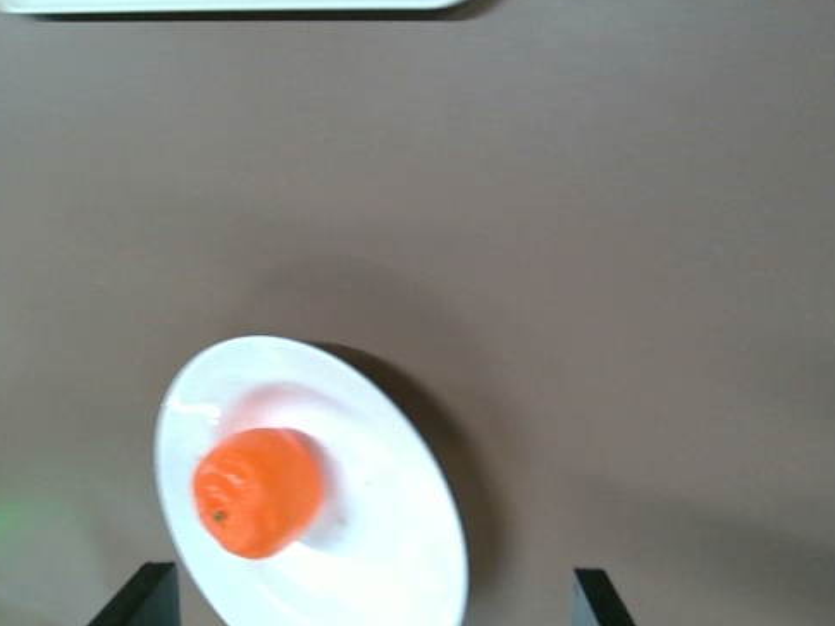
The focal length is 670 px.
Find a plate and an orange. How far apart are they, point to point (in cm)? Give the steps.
Plate: pixel (357, 611), depth ≈ 40.6 cm
Orange: pixel (257, 484), depth ≈ 37.0 cm
Difference in the image plane ≈ 10.0 cm
Depth difference = 40.6 − 37.0 = 3.6 cm
Total distance = √(difference in the image plane² + depth difference²) = √(10.0² + 3.6²) = 10.6 cm
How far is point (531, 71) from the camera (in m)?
0.293
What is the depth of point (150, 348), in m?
0.472
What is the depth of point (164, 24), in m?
0.393
